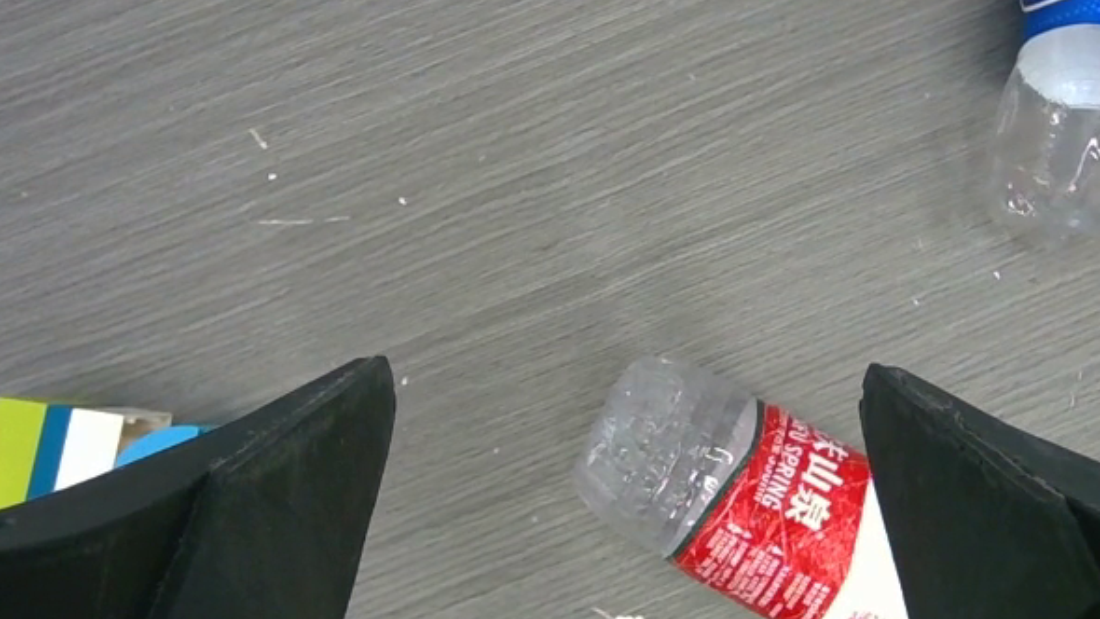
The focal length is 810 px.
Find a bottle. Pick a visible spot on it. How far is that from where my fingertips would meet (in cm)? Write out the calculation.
Where the fingertips would meet: at (622, 379), depth: about 14.9 cm
Bottle: at (729, 487), depth: about 25.2 cm
Forward = object depth - fingertip depth = 25.2 - 14.9 = 10.3 cm
Right of the fingertips: about 3.2 cm
Down from the fingertips: about 4.7 cm
Straight-line distance = sqrt(forward^2 + right^2 + down^2) = sqrt(10.3^2 + 3.2^2 + 4.7^2) = 11.8 cm
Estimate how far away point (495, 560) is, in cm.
30.8
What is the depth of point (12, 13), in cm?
34.4
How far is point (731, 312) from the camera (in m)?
0.319
